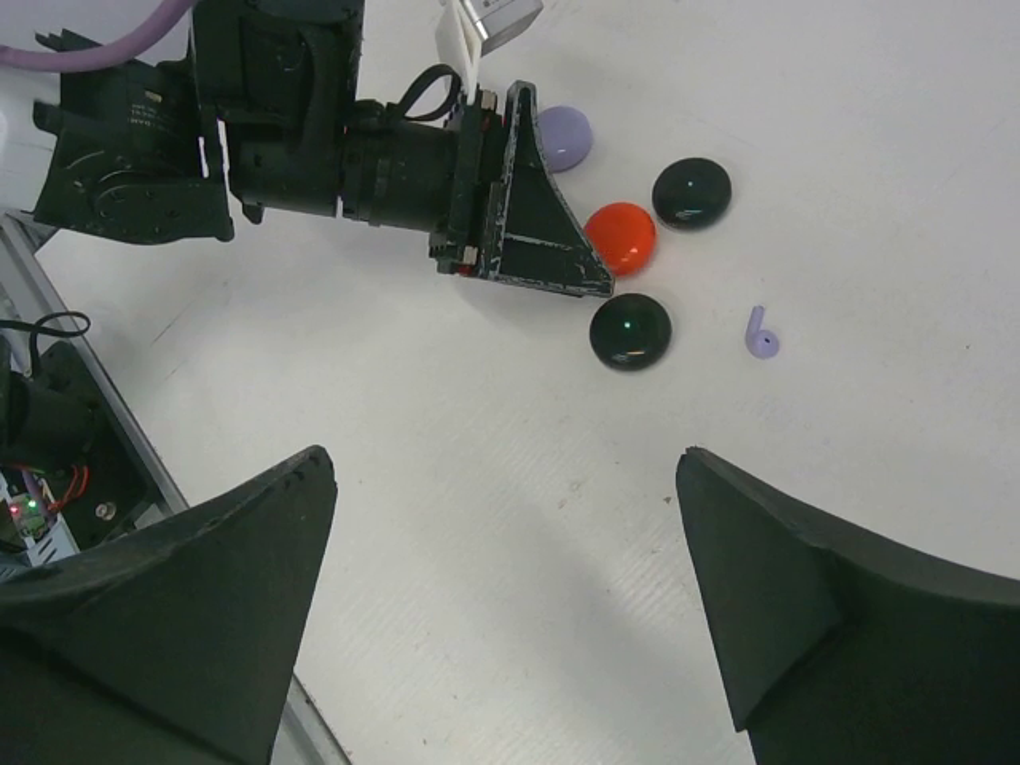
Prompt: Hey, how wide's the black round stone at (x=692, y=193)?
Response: 4.7cm.

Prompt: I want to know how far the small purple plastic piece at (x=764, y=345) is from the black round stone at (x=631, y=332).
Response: 7.5cm.

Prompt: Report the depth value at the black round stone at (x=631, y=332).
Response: 36.6cm.

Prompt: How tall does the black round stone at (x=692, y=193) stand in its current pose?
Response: 2.1cm.

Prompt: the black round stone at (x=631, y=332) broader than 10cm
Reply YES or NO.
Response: NO.

